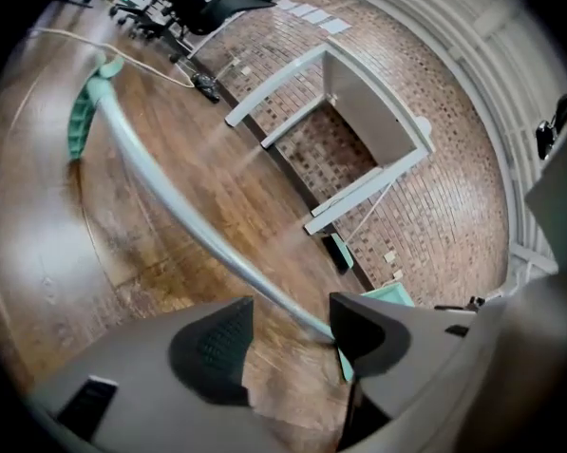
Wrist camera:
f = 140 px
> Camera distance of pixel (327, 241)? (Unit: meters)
0.875
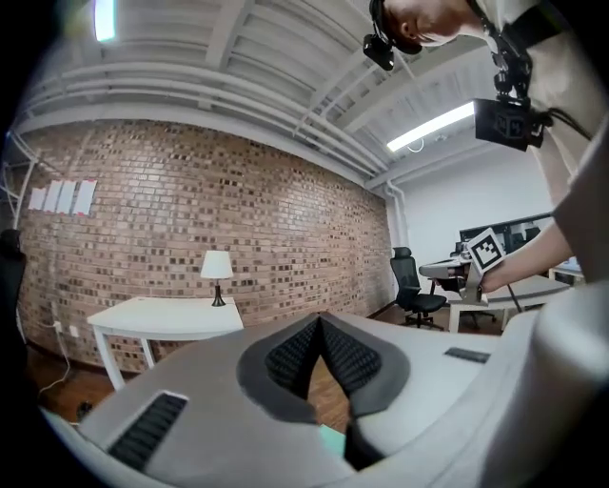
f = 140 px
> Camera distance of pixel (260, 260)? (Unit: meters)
1.241
